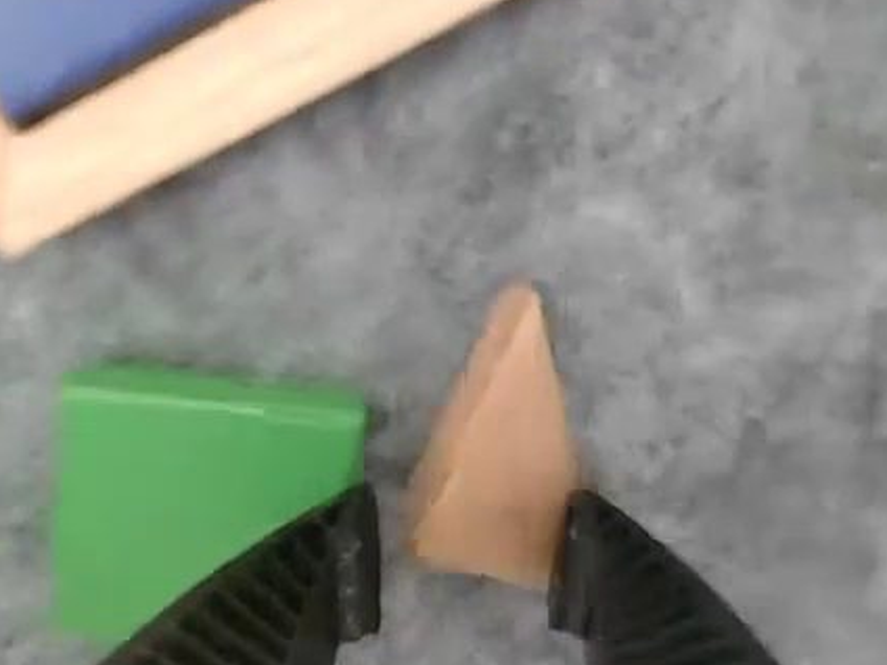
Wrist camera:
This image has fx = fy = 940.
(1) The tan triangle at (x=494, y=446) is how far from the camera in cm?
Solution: 12.1
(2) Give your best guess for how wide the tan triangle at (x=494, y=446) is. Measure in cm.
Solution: 2.0
